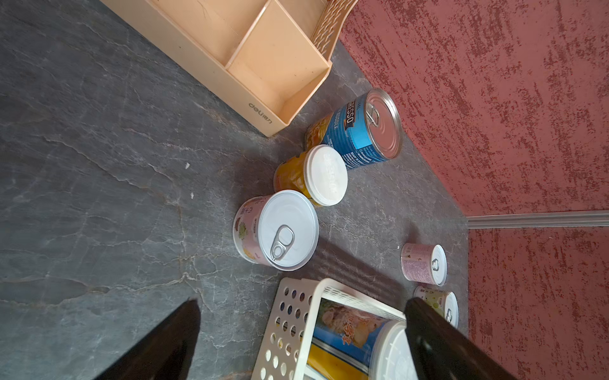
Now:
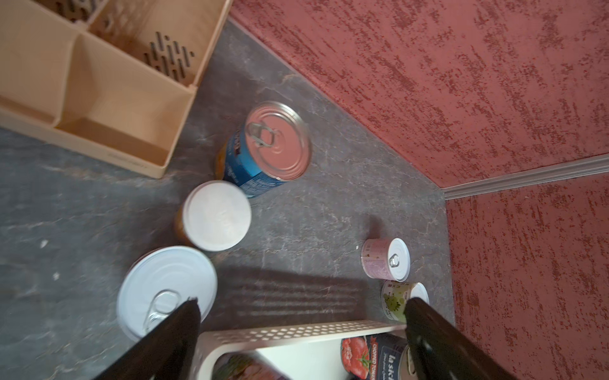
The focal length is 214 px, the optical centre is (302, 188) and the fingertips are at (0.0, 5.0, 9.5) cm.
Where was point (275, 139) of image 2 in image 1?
[379, 121]
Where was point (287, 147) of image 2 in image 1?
[386, 131]
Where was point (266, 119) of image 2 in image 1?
[374, 103]
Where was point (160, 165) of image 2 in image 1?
[285, 123]
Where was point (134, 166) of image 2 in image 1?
[260, 119]
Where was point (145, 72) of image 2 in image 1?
[301, 40]
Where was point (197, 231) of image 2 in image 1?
[315, 182]
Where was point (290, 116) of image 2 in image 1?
[390, 106]
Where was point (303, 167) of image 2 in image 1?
[396, 151]
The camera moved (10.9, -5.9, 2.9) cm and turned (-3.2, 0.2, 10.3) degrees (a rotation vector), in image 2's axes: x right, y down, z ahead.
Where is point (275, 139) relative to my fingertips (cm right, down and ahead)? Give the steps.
Same point in image 1: (379, 121)
Lens distortion: small
Corrected for the turn = (379, 121) rotated by (3.2, -0.2, -10.3) degrees = (365, 95)
Parallax in x = 365 - 275 = 90 px
Pixels from centre = 365 - 302 = 63 px
Depth = (focal length · move right - pixels from centre · move ahead) / parallax = (214 · 10.9 - 63 · 2.9) / 90 = (2332.6 - 182.7) / 90 = 2149.9 / 90 = 23.9 cm
Right of the camera ≈ -2.9 cm
Down from the camera ≈ -5.2 cm
Offset = (right, down, depth) - fingertips = (-2.9, -5.2, 23.9) - (0.0, 5.0, 9.5) = (-2.9, -10.2, 14.4) cm
Is that point where the fingertips would close? no
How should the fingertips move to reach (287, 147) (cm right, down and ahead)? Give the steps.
Same point in image 1: (386, 131)
Lens distortion: small
Corrected for the turn = (386, 131) rotated by (3.2, -0.2, -10.3) degrees = (374, 104)
Parallax in x = 374 - 287 = 87 px
Pixels from centre = 374 - 302 = 72 px
Depth = (focal length · move right - pixels from centre · move ahead) / parallax = (214 · 10.9 - 72 · 2.9) / 87 = (2332.6 - 208.8) / 87 = 2123.8 / 87 = 24.4 cm
Right of the camera ≈ -1.7 cm
Down from the camera ≈ -4.4 cm
Offset = (right, down, depth) - fingertips = (-1.7, -4.4, 24.4) - (0.0, 5.0, 9.5) = (-1.7, -9.4, 14.9) cm
Is that point where the fingertips would close? no
